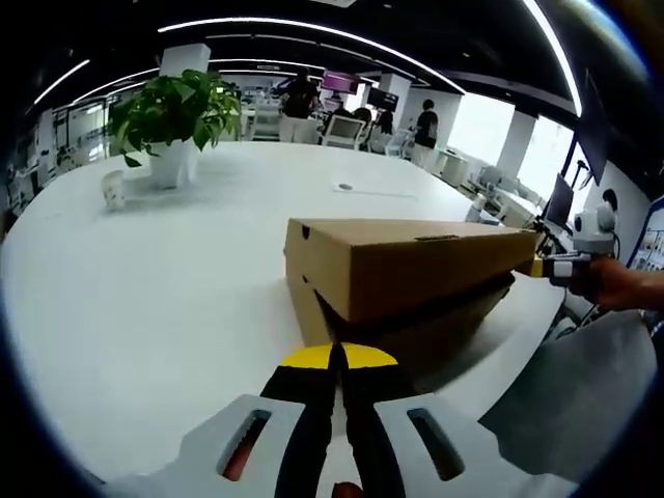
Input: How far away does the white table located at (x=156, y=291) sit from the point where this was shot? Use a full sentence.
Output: From where the picture was taken, the white table located at (x=156, y=291) is about 0.205 metres away.
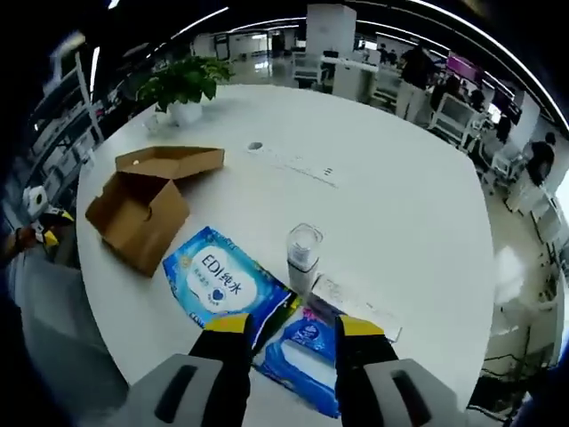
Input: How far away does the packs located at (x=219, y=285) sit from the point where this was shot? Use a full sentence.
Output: From where the picture was taken, the packs located at (x=219, y=285) is about 0.222 metres away.
